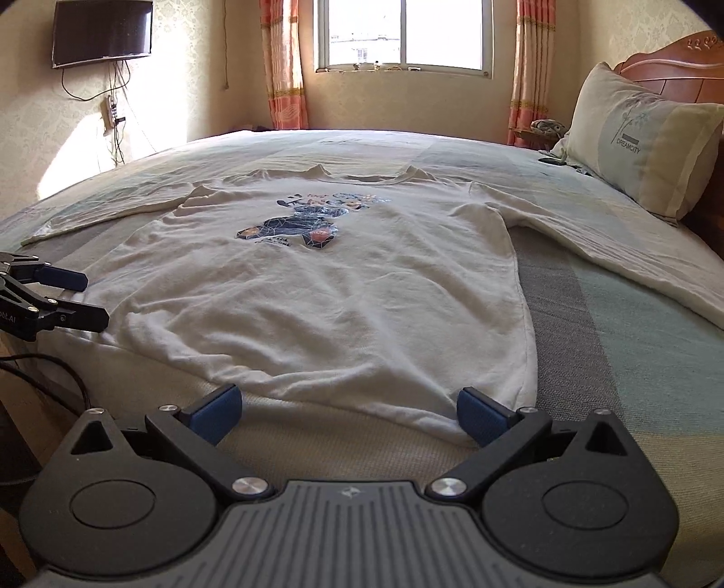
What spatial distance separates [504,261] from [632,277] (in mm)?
150

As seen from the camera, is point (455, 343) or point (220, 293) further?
point (220, 293)

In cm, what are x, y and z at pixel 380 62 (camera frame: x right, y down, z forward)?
(25.0, -201.0, 218.1)

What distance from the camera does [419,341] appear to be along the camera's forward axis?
7.43 inches

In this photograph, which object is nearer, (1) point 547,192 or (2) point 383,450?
(2) point 383,450

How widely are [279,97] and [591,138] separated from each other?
94.86 inches

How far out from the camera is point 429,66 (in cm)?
205.1

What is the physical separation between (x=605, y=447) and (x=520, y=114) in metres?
2.554

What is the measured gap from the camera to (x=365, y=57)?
219.0 cm

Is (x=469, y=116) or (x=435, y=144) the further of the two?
(x=469, y=116)

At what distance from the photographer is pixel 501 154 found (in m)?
0.914

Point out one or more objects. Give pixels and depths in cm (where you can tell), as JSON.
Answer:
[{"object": "window", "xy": [402, 32]}, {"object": "striped bedsheet", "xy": [610, 326], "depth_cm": 19.6}, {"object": "white long-sleeved shirt", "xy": [340, 294], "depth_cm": 22.9}, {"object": "wall TV", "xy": [102, 32]}, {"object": "floor cable", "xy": [74, 370]}]

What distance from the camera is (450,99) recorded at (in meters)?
2.108

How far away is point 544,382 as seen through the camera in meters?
0.160

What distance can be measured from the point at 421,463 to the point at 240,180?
1.760 feet

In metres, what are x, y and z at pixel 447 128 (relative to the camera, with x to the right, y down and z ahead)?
(0.746, -1.387, 2.229)

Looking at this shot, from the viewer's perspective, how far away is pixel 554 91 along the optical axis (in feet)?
5.688

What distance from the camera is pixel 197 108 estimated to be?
2052 mm
